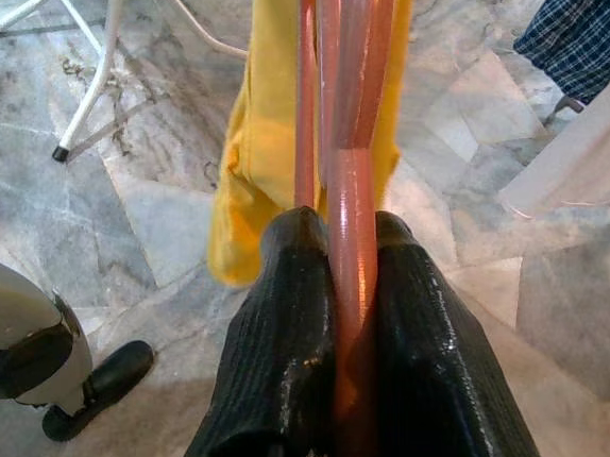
(1) Report the point-to-point distance between the spot at (151, 336) and the pink bar located at (352, 235).
Solution: 80.7 cm.
(2) Estimate depth: the pink bar located at (352, 235).
Solution: 6.8 cm.
(3) How much extra distance from the camera does the spot at (471, 151) have compared with the spot at (532, 291)?
Solution: 15.7 cm.
(4) Depth estimate for the spot at (577, 329), please.
Solution: 86.2 cm.
(5) Is the spot at (437, 11) less than 170 cm away from where the picture was taken?
Solution: Yes.
